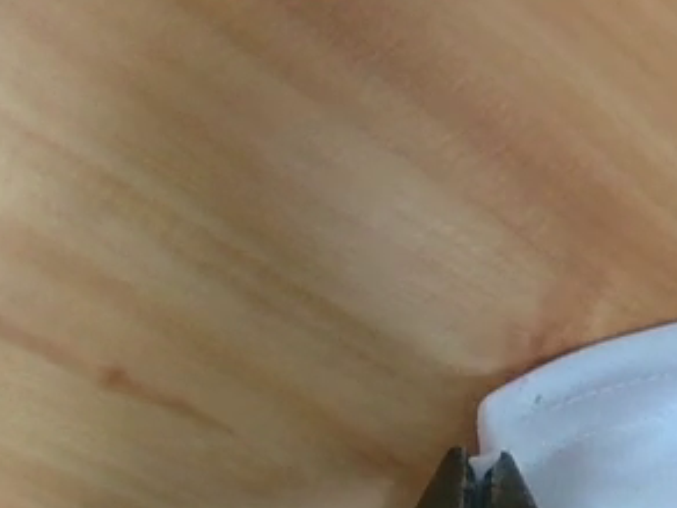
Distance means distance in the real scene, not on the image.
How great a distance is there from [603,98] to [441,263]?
1.42 inches

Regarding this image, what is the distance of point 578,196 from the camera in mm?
144

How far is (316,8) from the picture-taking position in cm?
12.7

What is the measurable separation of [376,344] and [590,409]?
41 millimetres

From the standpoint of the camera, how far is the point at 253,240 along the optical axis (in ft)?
0.44

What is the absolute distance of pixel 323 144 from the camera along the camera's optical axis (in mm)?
132

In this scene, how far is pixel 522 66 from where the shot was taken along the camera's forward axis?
136mm

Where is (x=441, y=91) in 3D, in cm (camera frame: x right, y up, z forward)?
(1.5, 2.3, 13.4)

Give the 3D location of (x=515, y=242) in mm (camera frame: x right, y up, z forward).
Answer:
(28, 2, 143)

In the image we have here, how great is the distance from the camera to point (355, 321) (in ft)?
0.46

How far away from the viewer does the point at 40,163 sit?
12.4 cm

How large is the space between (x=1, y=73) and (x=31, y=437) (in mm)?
49

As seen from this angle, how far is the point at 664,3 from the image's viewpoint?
139 millimetres

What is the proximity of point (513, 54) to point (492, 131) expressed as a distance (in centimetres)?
1.1

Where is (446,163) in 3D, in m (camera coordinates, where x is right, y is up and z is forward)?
(0.016, 0.013, 0.137)

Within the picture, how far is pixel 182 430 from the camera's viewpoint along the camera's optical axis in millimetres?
138

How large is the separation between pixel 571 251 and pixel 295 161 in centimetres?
4.8

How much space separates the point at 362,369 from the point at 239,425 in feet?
0.07
